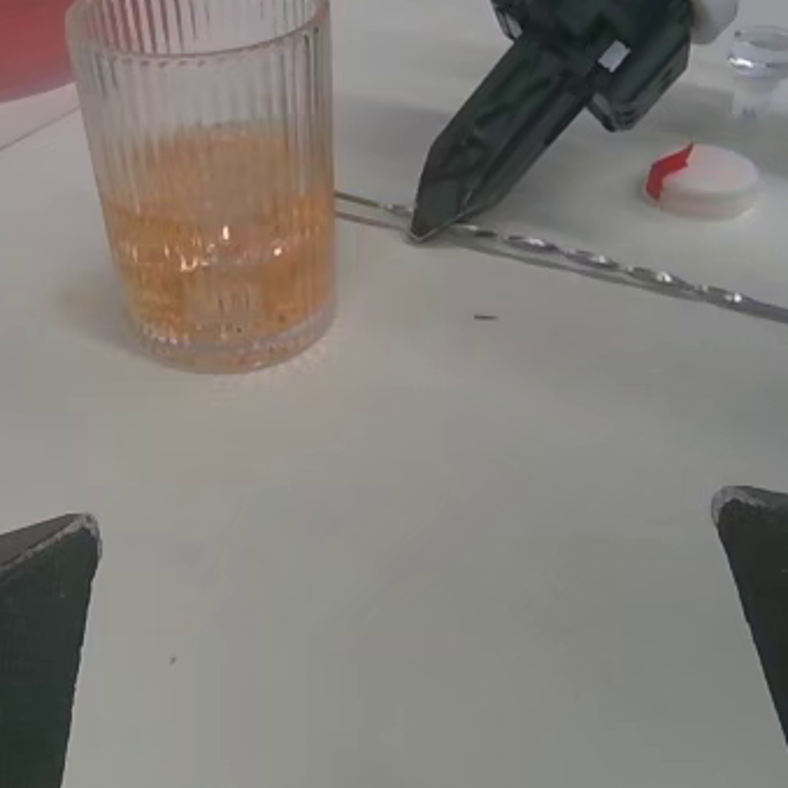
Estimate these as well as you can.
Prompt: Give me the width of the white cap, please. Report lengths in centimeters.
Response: 3.8 cm

